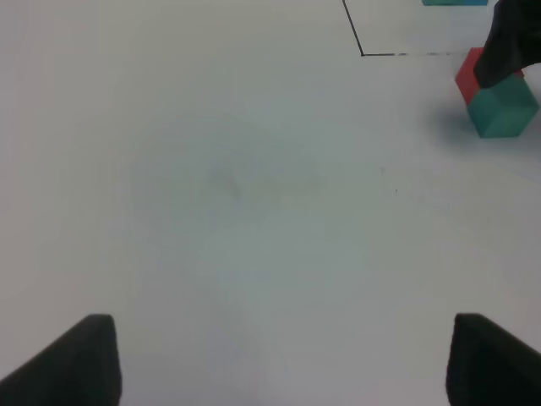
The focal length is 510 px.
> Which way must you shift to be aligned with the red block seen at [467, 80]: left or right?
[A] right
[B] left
A
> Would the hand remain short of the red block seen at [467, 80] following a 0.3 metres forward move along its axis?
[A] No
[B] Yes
B
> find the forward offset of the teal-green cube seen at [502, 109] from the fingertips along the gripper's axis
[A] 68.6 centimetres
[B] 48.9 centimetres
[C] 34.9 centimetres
C
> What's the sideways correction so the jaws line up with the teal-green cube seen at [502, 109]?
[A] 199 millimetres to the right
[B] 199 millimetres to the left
A
